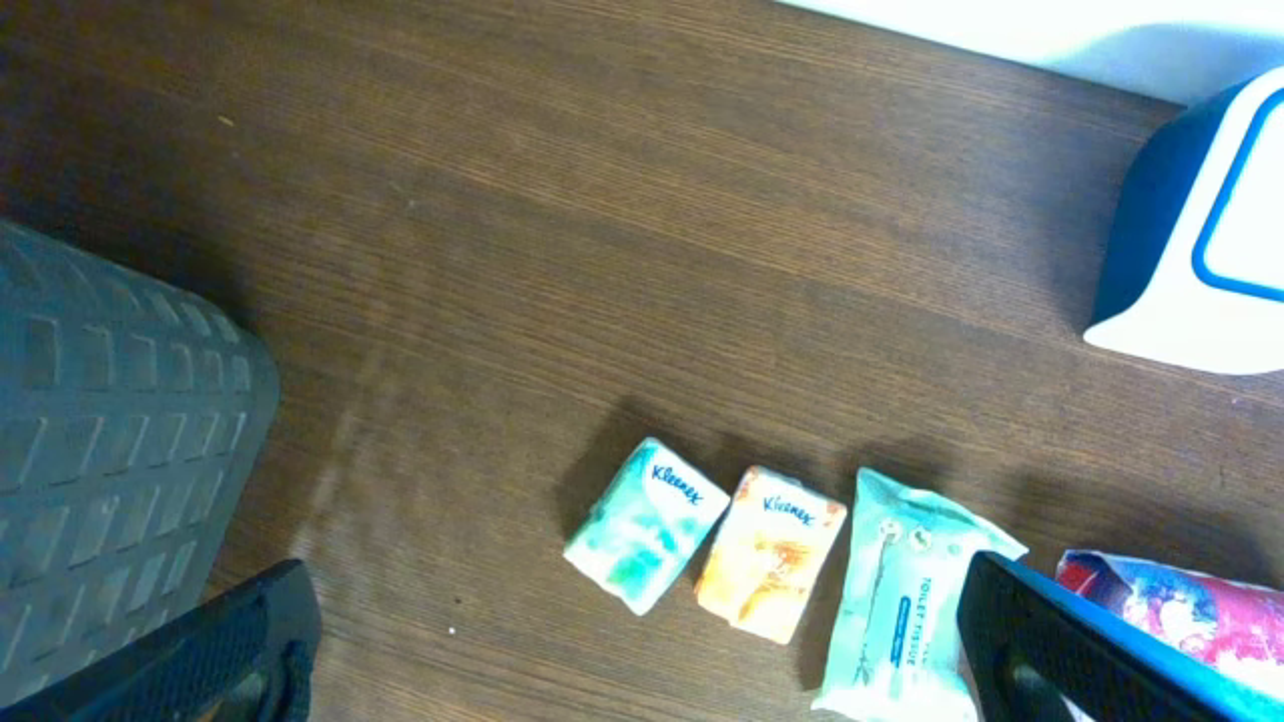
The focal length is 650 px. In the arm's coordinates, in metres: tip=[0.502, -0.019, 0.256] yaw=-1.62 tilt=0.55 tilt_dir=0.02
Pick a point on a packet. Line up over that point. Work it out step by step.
Packet: at (783, 524)
Where the gripper would land: (663, 474)
Offset right in the image: about 0.060 m
Offset up in the image: about -0.024 m
Image right, in the arm's axes = (cos(yaw), sin(yaw)) = (cos(-1.62), sin(-1.62)) = (-0.049, -0.999)
Image up, in the arm's axes = (-sin(yaw), cos(yaw)) = (0.999, -0.049)
Move = offset right * image right + offset up * image up = 0.060 * (-0.049, -0.999) + (-0.024) * (0.999, -0.049) = (-0.027, -0.059) m
Goal = tip + move = (0.502, -0.019) + (-0.027, -0.059) = (0.475, -0.078) m
Distance to move = sqrt((-0.027)^2 + (-0.059)^2) = 0.065 m
Lined up to begin with (within 0.02 m)? 0.065 >= 0.02, so no
